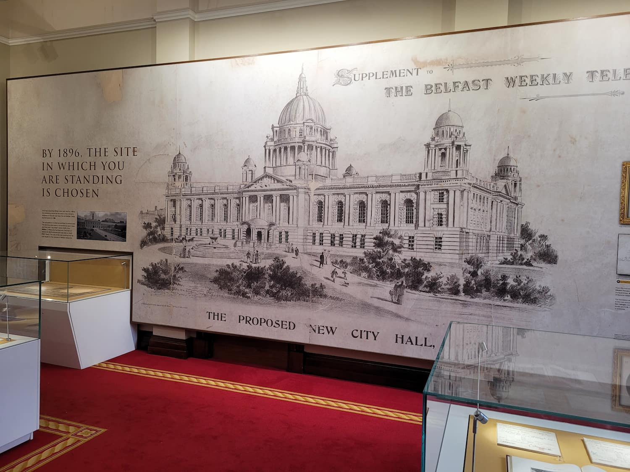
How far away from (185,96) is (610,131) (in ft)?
15.1

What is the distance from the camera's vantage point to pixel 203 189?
559 centimetres

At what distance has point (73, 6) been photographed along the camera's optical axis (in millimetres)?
6758

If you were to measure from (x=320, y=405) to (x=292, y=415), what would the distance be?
0.34m

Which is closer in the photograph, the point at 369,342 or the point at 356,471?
the point at 356,471

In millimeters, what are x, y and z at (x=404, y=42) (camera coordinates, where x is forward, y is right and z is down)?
(4715, 925, -1998)

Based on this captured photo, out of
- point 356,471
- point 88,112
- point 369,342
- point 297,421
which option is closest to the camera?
point 356,471

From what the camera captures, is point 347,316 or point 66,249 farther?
point 66,249

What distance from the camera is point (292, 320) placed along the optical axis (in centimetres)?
521

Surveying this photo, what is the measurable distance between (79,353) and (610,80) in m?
6.14

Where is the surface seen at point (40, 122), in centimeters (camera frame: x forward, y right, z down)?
(650, -390, -161)

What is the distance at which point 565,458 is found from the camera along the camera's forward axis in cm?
181

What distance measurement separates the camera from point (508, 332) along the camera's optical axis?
8.72 feet

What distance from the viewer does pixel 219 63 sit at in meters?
5.47

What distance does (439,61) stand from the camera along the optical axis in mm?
4582

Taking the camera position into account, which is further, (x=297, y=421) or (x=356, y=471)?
(x=297, y=421)

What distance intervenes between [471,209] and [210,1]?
425 centimetres

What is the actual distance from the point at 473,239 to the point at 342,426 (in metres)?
2.17

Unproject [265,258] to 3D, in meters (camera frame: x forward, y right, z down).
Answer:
(5.34, -0.58, 0.27)

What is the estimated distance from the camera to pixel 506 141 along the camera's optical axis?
14.4 ft

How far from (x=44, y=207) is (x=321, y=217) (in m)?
4.20

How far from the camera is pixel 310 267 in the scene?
16.8ft

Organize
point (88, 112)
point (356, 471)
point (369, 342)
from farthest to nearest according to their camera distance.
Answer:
point (88, 112) → point (369, 342) → point (356, 471)
